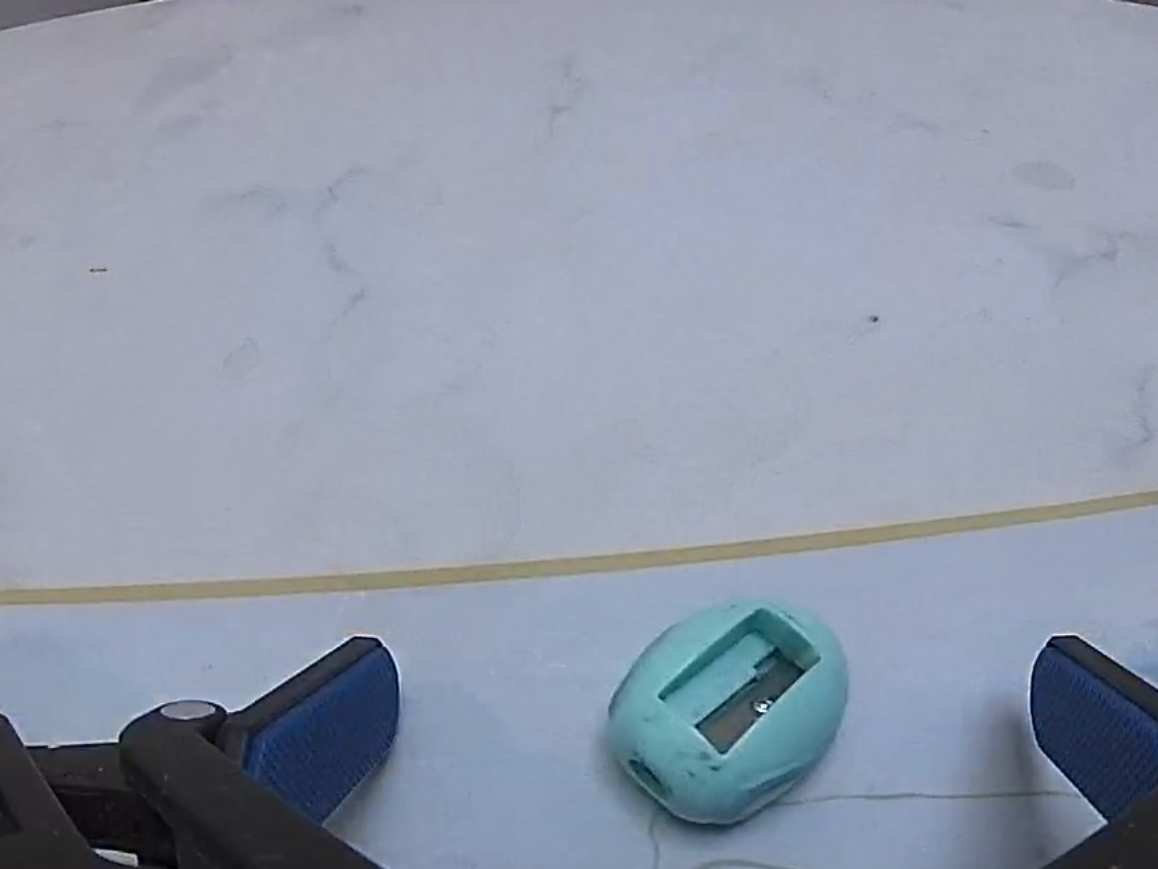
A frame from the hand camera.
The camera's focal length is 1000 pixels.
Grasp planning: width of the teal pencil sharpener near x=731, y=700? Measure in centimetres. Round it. Around 4 centimetres
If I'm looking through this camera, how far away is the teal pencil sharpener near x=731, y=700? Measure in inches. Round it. Around 6 inches
